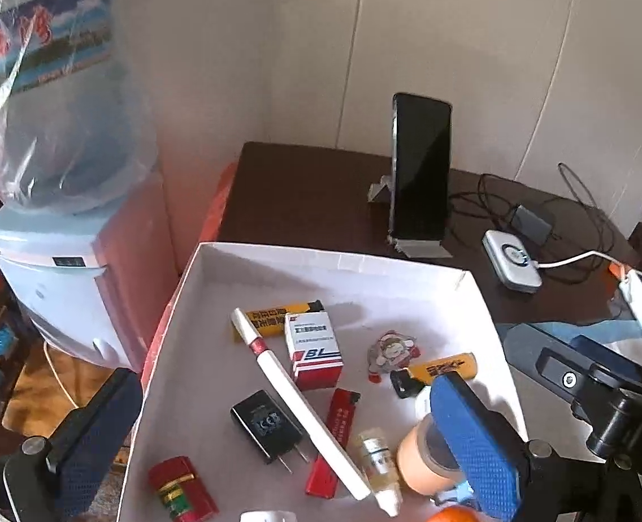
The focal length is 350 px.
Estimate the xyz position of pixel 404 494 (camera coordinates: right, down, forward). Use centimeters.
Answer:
(6.0, 15.3, 19.0)

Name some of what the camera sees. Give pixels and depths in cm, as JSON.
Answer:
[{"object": "white tray", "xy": [335, 264], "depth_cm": 30.5}, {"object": "red lighter", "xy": [342, 419], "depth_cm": 21.5}]

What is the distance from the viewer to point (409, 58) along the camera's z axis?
1.633ft

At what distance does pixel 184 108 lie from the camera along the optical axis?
1.752ft

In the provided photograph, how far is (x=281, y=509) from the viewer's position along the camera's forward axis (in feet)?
0.568

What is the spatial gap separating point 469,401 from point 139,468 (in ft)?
0.591

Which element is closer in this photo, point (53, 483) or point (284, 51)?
point (53, 483)

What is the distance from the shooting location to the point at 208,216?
447 mm

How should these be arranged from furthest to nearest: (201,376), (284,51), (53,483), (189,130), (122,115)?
(189,130) → (284,51) → (122,115) → (201,376) → (53,483)

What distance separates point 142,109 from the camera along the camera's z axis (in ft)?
1.475

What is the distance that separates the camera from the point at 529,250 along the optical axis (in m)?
0.437

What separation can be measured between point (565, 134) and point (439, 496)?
719 millimetres

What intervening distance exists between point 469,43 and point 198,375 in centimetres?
61.9

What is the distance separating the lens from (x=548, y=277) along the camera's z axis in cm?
40.0

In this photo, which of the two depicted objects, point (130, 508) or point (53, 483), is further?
point (130, 508)

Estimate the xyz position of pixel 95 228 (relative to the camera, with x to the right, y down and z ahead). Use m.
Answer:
(-0.299, -0.048, 0.397)

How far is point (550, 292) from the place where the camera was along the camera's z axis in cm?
37.8

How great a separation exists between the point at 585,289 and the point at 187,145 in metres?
0.700
